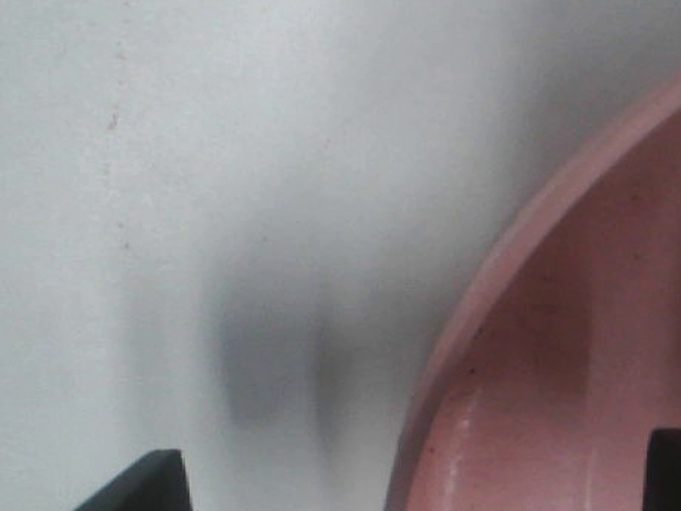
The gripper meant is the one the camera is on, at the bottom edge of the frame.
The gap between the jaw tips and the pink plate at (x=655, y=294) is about 5.9 cm.
